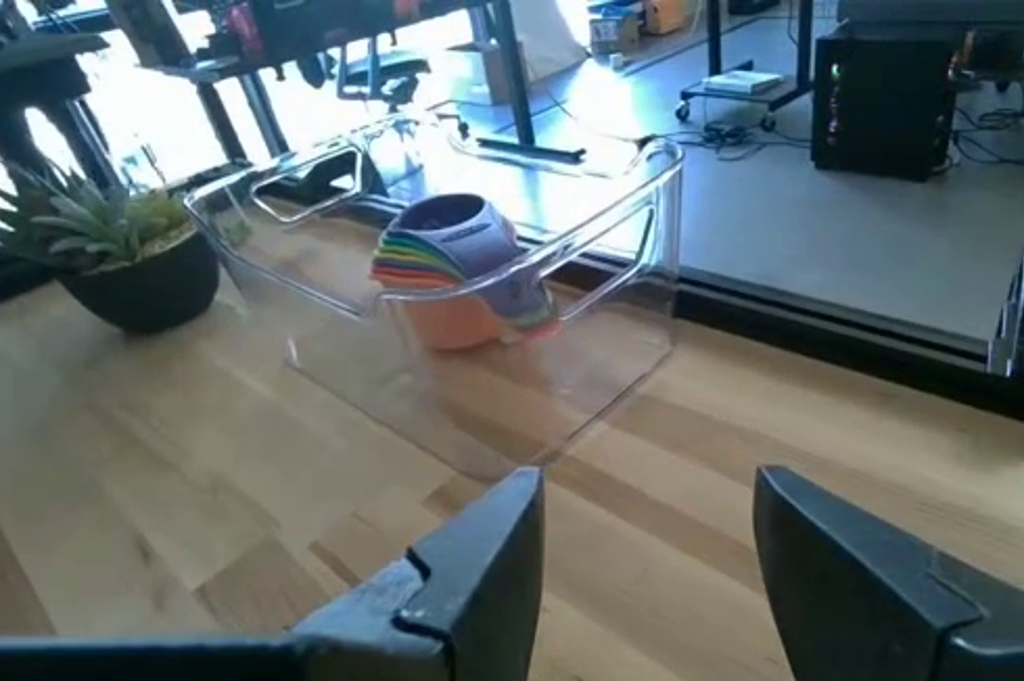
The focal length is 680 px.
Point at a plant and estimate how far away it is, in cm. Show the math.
Position in the image: (82, 230)
Endpoints: (61, 267), (81, 176)
Size in the image = sqrt((81 - 61)^2 + (267 - 176)^2) = 93 px
True size ≈ 6.4 cm
Distance from the camera = focal length * true size / size in the image = 680 * 6.4 / 93 = 46.8 cm
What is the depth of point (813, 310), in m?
0.36
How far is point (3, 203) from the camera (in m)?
0.45
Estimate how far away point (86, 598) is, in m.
0.29
